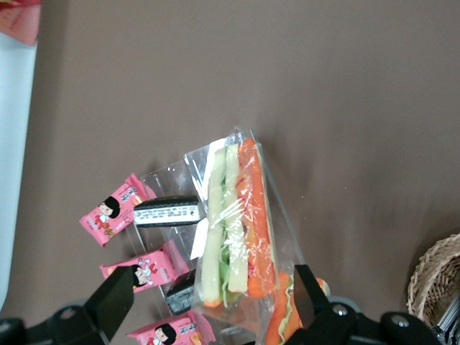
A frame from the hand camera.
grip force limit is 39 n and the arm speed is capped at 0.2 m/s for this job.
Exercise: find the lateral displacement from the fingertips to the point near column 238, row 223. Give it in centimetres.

1.4 cm to the right

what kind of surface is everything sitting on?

it's all on a plain, smooth grey-brown surface.

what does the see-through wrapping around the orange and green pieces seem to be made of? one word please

plastic

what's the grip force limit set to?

the grip force limit is 39 n.

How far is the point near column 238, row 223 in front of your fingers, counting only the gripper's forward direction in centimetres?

5.7 cm

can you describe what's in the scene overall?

there's a clear plastic package with long orange and pale green pieces inside, next to some small pink packets with a cartoon character on them and a couple of dark wrapped items. part of a woven basket shows at the right edge, and a pale blue-white edge and a bit of pink packaging are at the left. black gripper fingers come in from the bottom.

